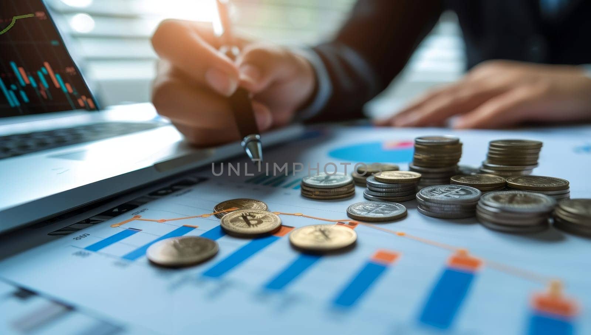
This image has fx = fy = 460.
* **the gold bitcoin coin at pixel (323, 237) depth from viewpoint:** 0.168 m.
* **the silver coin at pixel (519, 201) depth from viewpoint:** 0.178 m.
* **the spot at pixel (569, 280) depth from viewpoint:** 0.138 m.
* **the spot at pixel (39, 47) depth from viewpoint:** 0.248 m.
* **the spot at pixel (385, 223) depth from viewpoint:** 0.185 m.
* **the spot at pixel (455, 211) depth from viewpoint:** 0.186 m.
